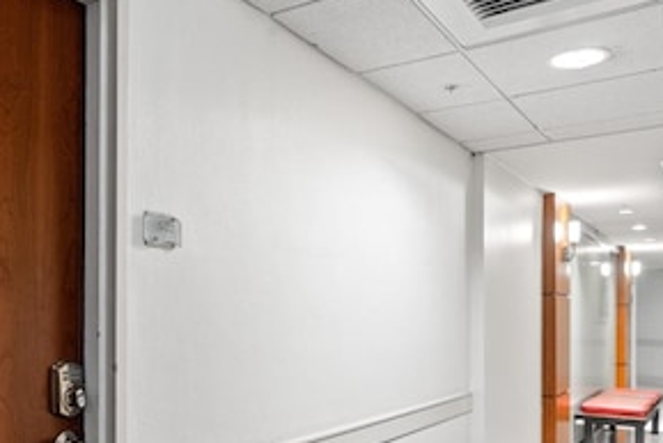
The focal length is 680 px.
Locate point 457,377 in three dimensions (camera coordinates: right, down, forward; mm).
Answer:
(767, 997, 4350)

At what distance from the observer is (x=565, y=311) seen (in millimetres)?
6660

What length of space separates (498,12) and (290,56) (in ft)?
2.51

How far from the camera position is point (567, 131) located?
4338 millimetres

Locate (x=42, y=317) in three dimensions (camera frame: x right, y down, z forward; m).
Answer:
(-0.76, 0.25, 1.67)

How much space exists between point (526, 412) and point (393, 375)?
2.72 metres

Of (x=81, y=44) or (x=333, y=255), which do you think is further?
(x=333, y=255)

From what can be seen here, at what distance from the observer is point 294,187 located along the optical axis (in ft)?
8.76

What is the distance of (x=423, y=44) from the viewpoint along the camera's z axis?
2965 mm

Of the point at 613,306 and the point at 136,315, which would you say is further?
the point at 613,306

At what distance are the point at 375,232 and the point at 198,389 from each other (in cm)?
149

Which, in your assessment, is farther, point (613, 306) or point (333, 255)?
point (613, 306)

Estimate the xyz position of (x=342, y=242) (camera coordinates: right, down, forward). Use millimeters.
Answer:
(33, 101, 3018)

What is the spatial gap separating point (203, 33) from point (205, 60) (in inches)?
3.4

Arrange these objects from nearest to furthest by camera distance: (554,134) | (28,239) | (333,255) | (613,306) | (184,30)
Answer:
1. (28,239)
2. (184,30)
3. (333,255)
4. (554,134)
5. (613,306)

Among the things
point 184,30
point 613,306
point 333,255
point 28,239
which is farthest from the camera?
point 613,306

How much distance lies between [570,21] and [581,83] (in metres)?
0.74

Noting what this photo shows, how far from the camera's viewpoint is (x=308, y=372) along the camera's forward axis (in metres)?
2.67

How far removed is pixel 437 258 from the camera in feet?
13.5

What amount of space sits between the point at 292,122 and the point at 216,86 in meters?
0.49

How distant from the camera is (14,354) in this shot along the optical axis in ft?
5.17

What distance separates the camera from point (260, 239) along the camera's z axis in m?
2.42

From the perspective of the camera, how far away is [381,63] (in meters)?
3.13
